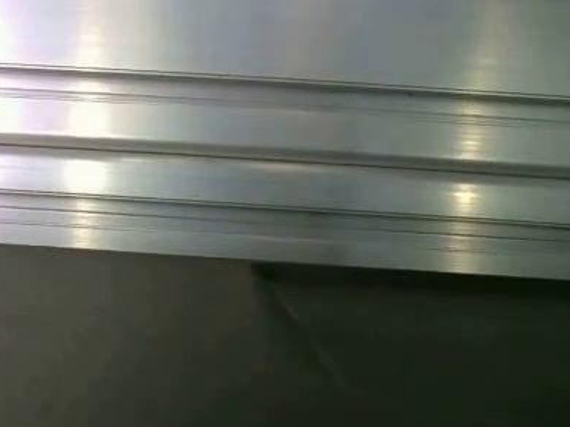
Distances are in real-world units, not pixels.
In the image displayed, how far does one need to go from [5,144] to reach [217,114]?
75 millimetres

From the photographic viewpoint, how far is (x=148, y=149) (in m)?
0.198

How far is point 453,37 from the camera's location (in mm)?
191

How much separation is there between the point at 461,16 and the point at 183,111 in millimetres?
93

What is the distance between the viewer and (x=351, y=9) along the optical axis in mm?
189

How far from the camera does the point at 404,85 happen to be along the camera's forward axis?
0.628 ft

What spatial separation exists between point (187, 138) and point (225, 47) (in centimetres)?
3.2

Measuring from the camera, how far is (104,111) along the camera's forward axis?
19.0 centimetres

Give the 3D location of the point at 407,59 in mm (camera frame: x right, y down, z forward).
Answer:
(38, -49, 191)

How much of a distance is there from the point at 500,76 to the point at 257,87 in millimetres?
77

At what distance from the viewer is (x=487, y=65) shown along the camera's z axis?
19.3 centimetres

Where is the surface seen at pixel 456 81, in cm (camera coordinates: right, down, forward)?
(5.4, -4.2, 19.2)

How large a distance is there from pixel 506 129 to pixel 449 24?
4.1cm

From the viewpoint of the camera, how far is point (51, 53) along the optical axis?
0.600 feet

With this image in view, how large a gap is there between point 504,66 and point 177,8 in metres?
0.105

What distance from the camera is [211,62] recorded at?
18.7cm

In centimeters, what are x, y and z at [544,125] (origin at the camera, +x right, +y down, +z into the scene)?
(8.7, -2.9, 20.5)

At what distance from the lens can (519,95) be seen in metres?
0.196
